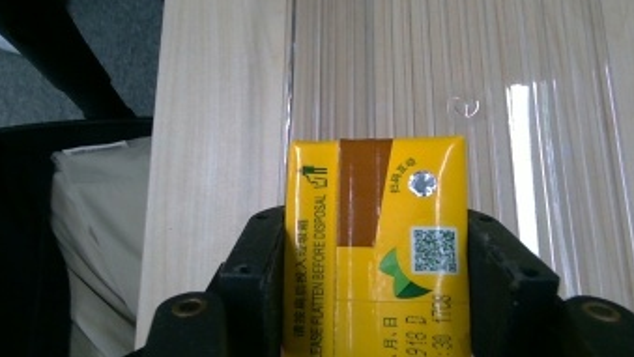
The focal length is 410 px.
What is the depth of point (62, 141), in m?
0.428
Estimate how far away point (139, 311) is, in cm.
20.1
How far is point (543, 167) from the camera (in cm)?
20.1
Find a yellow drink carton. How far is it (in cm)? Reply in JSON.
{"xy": [376, 354], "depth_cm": 6.9}
